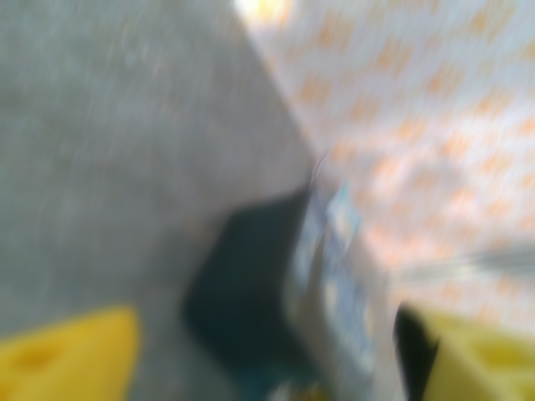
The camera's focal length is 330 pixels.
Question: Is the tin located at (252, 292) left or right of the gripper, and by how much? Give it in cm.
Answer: 0.9 cm left

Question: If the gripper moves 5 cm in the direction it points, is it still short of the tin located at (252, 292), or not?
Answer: yes

